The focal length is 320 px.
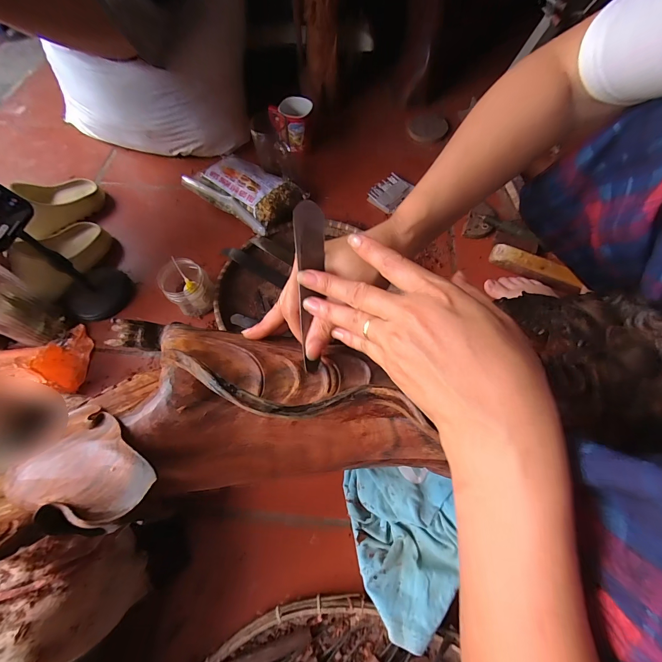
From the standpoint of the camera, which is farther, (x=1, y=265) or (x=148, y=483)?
(x=1, y=265)

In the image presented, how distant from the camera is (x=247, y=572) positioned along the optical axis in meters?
0.422

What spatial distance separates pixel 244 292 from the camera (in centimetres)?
61.3

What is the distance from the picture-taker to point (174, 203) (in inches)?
28.34

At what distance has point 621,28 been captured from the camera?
8.37 inches

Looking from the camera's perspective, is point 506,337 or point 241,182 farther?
point 241,182

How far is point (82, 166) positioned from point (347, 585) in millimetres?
1036

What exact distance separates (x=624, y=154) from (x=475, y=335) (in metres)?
0.250

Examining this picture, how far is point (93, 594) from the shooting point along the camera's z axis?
32.9cm

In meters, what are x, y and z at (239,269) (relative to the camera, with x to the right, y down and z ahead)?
(-0.177, -0.120, 0.625)

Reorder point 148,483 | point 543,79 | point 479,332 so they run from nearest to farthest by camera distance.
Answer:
point 479,332 < point 148,483 < point 543,79

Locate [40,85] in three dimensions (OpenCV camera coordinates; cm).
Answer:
(-87.5, -73.9, 97.5)

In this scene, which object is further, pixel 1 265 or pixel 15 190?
pixel 15 190

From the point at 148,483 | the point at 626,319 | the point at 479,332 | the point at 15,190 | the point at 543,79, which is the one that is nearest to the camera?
the point at 479,332

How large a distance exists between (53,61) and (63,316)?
591 millimetres

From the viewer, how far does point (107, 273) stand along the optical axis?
623mm

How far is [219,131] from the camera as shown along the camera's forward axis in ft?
2.377

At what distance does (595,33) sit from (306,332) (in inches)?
11.66

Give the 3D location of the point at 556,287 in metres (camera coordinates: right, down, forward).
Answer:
(0.407, -0.079, 0.584)

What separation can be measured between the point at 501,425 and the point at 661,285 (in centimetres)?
26.4

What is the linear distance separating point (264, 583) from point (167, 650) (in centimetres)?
12.0

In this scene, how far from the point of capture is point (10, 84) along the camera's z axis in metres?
0.959

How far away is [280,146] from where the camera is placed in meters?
0.634
